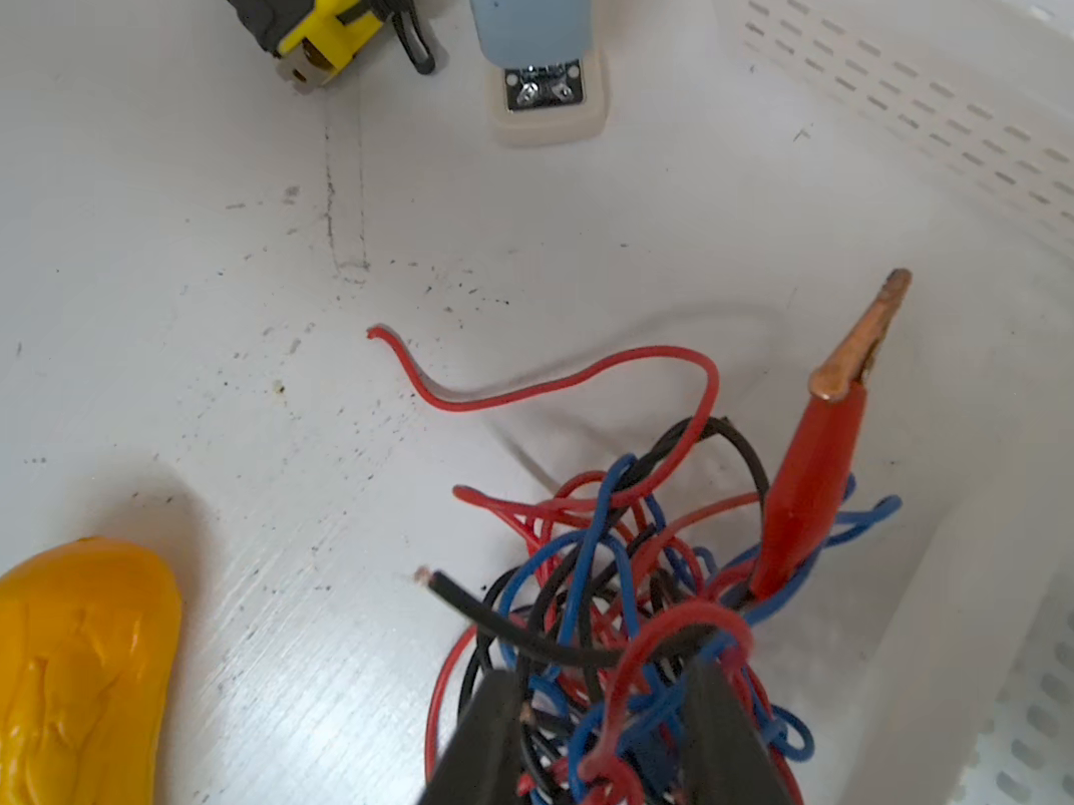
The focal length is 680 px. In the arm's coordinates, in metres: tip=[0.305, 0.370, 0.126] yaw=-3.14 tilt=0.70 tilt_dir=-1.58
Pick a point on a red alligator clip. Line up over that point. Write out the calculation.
Red alligator clip: pixel (812, 487)
Spot straight below the gripper: (589, 591)
Error right in the image ≈ 0.042 m
Error up in the image ≈ 0.028 m
Image right, in the arm's axes = (cos(yaw), sin(yaw)) = (cos(-3.14), sin(-3.14)) = (-1.000, -0.002)
Image up, in the arm's axes = (-sin(yaw), cos(yaw)) = (0.002, -1.000)
Move = error right × image right + error up × image up = 0.042 × (-1.000, -0.002) + 0.028 × (0.002, -1.000) = (-0.042, -0.028) m
New position = tip + move = (0.305, 0.370) + (-0.042, -0.028) = (0.263, 0.342) m
Distance to move = √((-0.042)² + (-0.028)²) = 0.050 m
Lined up already (within 0.02 m)? 0.050 ≥ 0.02, so no
